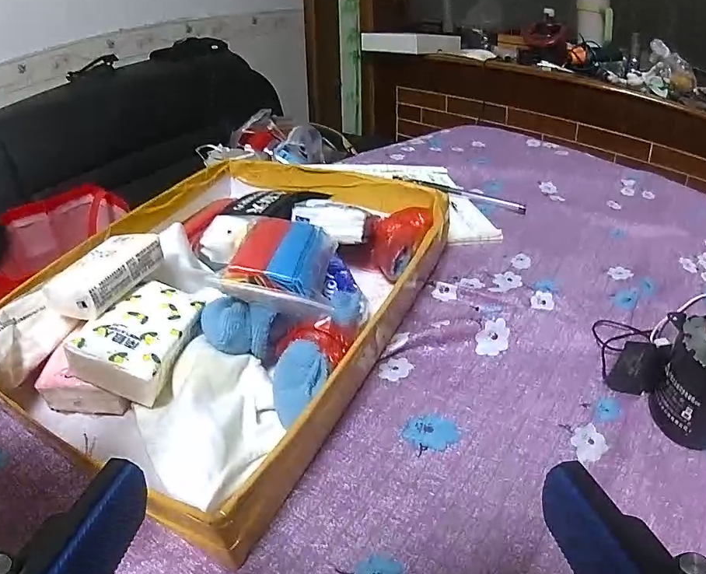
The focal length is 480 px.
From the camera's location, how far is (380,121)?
1516 millimetres

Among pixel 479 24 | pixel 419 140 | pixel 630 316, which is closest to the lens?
pixel 630 316

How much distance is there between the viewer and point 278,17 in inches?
64.82

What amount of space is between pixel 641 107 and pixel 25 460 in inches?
50.01

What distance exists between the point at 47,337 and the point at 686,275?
0.515 meters

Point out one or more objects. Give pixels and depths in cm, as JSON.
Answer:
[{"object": "crammed box", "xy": [368, 335], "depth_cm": 23.8}]

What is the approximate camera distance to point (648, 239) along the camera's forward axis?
427mm

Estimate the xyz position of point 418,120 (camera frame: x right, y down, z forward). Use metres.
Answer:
(0.201, -0.510, 1.398)

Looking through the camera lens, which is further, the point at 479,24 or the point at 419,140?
the point at 479,24

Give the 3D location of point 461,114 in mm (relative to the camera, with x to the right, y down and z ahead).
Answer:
(308, -493, 1281)

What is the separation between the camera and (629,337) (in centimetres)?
29.2

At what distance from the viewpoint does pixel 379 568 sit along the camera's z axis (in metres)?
0.170

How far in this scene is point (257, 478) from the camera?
164 mm

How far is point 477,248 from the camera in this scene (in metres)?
0.402

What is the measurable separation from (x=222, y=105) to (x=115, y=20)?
0.465 meters

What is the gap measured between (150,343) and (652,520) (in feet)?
0.869

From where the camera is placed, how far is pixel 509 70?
3.694 ft

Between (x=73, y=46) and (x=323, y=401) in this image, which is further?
(x=73, y=46)
